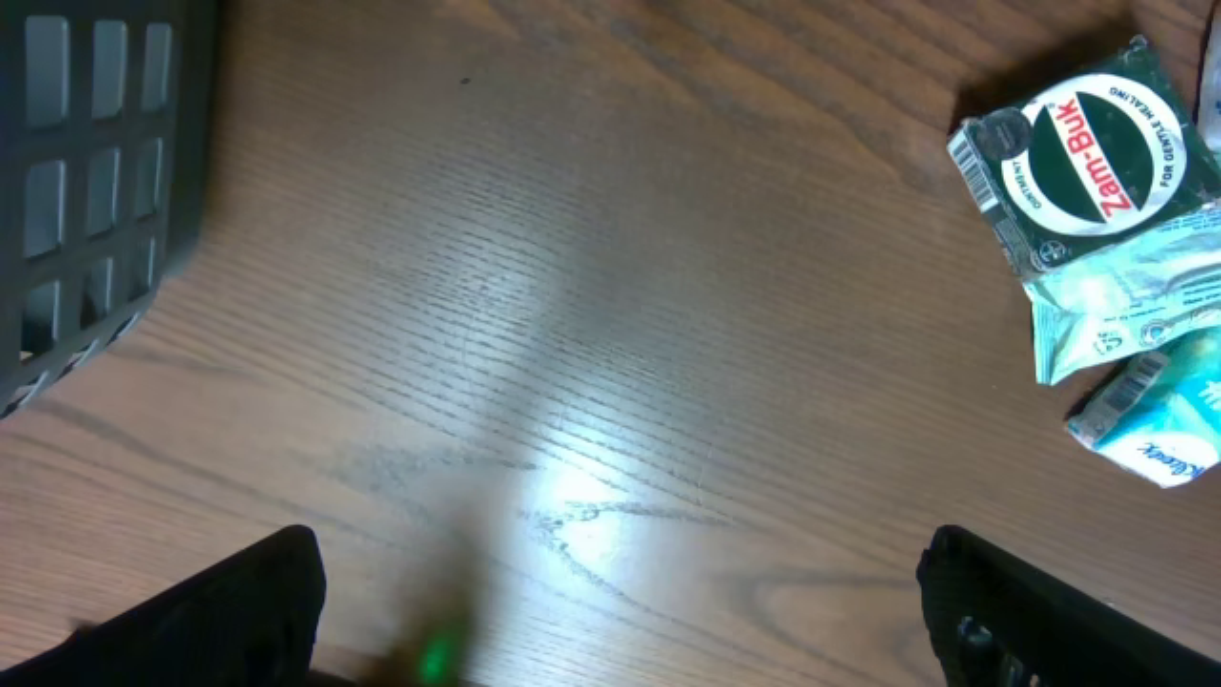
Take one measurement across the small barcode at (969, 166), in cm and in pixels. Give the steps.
True size ≈ 2.8 cm
Opposite edges: (955, 138), (990, 206)
Size in the image = √((990 − 955)² + (206 − 138)²) = 76 px
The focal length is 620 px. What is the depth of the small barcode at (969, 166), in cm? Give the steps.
Depth = focal length × true size ÷ size in the image = 620 × 2.8 ÷ 76 = 22.8 cm
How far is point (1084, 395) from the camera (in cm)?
28.4
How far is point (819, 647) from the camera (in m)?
0.350
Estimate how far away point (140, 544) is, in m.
0.331
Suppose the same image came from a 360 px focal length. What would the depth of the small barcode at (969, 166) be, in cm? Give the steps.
Depth = focal length × true size ÷ size in the image = 360 × 2.8 ÷ 76 = 13.3 cm
